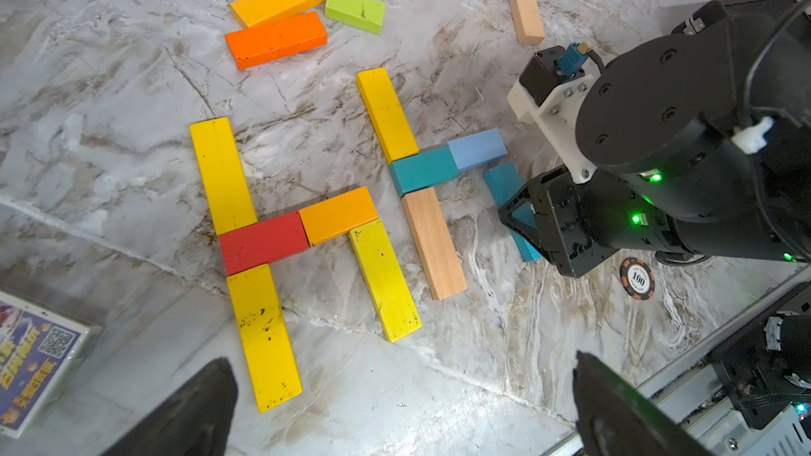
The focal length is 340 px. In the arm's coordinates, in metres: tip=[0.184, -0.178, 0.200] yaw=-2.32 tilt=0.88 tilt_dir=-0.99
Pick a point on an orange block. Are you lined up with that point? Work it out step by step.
Orange block: at (338, 214)
Where the gripper would land if it went straight down: (336, 342)
Gap right in the image ≈ -0.006 m
Gap up in the image ≈ 0.091 m
Image right, in the arm's axes = (cos(yaw), sin(yaw)) = (cos(-2.32), sin(-2.32)) = (-0.681, -0.732)
Image up, in the arm's axes = (-sin(yaw), cos(yaw)) = (0.732, -0.681)
Move = gap right × image right + gap up × image up = -0.006 × (-0.681, -0.732) + 0.091 × (0.732, -0.681) = (0.071, -0.058) m
Target = tip + move = (0.184, -0.178) + (0.071, -0.058) = (0.255, -0.236) m
Distance to move = √(0.071² + (-0.058)²) = 0.092 m
Lined up (within 0.02 m)? 0.092 ≥ 0.02, so no
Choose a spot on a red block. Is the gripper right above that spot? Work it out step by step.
Red block: at (265, 240)
Where the gripper would land if it went straight down: (336, 342)
Gap right in the image ≈ -0.060 m
Gap up in the image ≈ 0.069 m
Image right, in the arm's axes = (cos(yaw), sin(yaw)) = (cos(-2.32), sin(-2.32)) = (-0.681, -0.732)
Image up, in the arm's axes = (-sin(yaw), cos(yaw)) = (0.732, -0.681)
Move = gap right × image right + gap up × image up = -0.060 × (-0.681, -0.732) + 0.069 × (0.732, -0.681) = (0.091, -0.003) m
Target = tip + move = (0.184, -0.178) + (0.091, -0.003) = (0.275, -0.181) m
Distance to move = √(0.091² + (-0.003)²) = 0.091 m
Lined up (within 0.02 m)? 0.091 ≥ 0.02, so no
